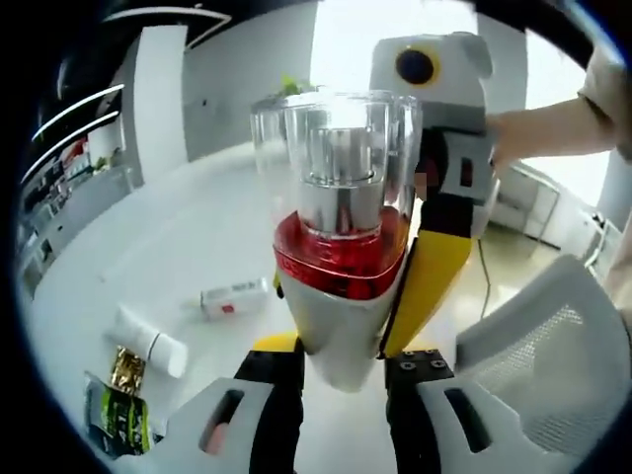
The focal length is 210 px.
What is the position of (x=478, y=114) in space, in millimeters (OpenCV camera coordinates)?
(79, -71, 79)

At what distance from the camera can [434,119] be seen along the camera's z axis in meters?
0.097

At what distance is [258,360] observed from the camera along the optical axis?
0.076m

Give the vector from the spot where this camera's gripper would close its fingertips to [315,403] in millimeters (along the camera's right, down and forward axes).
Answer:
(-15, 91, 21)

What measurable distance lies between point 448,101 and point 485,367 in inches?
10.17

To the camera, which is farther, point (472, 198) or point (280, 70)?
point (280, 70)

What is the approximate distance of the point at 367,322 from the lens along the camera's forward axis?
0.223 ft

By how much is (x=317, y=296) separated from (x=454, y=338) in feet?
0.716

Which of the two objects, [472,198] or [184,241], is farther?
[184,241]

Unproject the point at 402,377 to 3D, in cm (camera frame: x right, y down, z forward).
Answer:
(2.7, 5.4, 6.8)

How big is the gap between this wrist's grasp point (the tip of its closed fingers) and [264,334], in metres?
0.116

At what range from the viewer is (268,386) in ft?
0.193

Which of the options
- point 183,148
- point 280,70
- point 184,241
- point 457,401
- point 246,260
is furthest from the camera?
point 183,148

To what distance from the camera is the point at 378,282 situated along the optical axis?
0.201 feet

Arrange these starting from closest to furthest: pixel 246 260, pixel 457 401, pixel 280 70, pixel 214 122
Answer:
pixel 457 401
pixel 246 260
pixel 280 70
pixel 214 122

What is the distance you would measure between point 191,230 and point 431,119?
43.5 cm

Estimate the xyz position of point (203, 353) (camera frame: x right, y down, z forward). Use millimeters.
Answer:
(-141, 118, 170)

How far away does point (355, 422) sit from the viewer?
13.1cm

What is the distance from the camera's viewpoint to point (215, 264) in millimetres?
284

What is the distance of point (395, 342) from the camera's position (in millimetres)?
69

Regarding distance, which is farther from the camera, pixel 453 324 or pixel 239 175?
pixel 239 175

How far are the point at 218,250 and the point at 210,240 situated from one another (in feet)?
0.136

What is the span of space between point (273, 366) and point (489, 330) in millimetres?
213

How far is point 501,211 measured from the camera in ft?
5.647

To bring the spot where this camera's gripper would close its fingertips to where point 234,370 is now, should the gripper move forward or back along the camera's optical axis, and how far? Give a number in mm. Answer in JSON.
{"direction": "forward", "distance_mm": 37}

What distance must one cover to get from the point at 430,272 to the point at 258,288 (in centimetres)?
19.5

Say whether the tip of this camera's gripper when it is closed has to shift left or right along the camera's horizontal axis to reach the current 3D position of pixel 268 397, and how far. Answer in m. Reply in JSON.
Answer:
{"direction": "left", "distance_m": 0.020}
